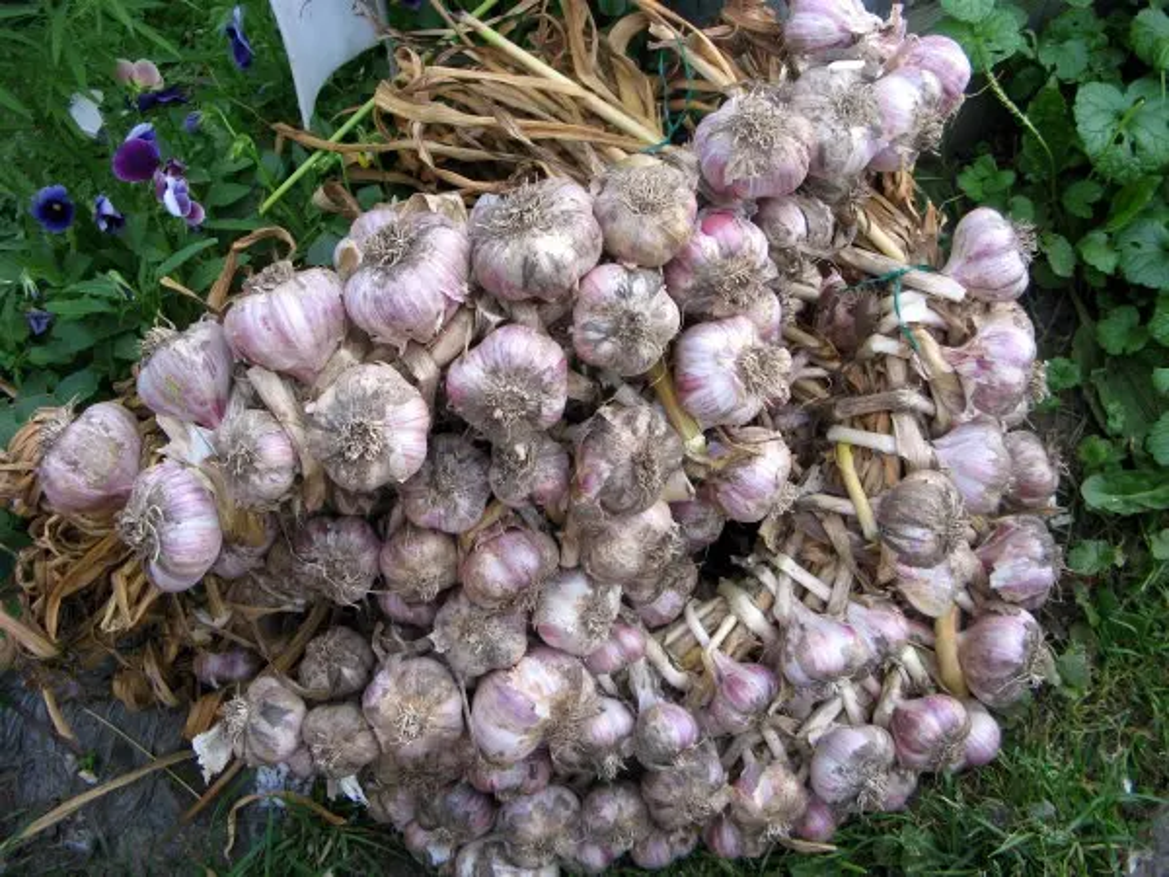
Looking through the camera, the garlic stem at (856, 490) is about 80.2 cm away.
